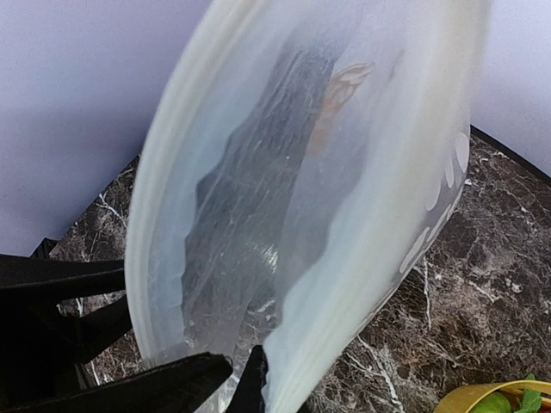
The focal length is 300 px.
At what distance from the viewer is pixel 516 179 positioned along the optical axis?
0.316 meters

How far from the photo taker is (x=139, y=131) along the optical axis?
592 millimetres

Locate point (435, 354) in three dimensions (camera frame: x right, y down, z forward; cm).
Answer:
(18.7, 16.5, 26.4)

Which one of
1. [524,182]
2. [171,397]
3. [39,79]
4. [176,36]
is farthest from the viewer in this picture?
[176,36]

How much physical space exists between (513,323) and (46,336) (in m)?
0.419

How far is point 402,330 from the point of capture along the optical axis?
290 millimetres

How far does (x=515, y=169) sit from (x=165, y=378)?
476 millimetres

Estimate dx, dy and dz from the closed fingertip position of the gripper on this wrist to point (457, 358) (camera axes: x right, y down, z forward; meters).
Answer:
(0.212, 0.117, 0.159)

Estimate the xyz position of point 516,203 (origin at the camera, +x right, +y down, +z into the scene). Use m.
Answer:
(0.338, -0.005, 0.303)

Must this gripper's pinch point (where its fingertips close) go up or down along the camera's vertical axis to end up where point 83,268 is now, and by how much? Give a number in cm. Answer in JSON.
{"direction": "up", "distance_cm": 3.0}

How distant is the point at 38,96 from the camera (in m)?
0.400

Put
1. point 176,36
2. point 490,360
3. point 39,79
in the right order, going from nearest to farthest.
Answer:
point 490,360
point 39,79
point 176,36

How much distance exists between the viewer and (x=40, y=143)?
448 millimetres

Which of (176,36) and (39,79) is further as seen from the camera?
(176,36)

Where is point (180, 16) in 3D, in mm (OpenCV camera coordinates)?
(-181, -394, 506)

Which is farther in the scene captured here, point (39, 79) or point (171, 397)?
point (39, 79)

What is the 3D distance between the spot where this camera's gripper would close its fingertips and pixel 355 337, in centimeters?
25.2

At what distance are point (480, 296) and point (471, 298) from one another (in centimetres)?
1.3

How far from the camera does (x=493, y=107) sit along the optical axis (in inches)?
13.13

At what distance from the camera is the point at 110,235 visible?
49.3cm

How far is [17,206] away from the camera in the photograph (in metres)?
0.469

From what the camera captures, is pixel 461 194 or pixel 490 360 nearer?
pixel 490 360

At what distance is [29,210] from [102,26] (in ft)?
1.342

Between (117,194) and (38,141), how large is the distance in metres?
0.201

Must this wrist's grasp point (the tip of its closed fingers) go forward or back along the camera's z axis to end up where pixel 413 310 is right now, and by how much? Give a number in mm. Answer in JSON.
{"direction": "forward", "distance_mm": 203}

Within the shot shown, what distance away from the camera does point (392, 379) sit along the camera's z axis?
0.267 m

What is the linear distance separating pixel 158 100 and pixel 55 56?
249 millimetres
